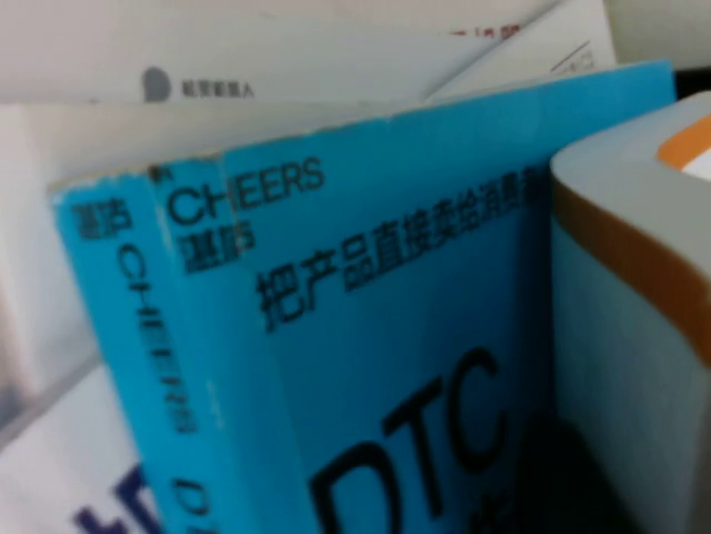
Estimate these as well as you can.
### Pixel (518, 439) is how far from the camera?
[1] 8.7in [2] 16.6in [3] 4.6in [4] 31.6in
3

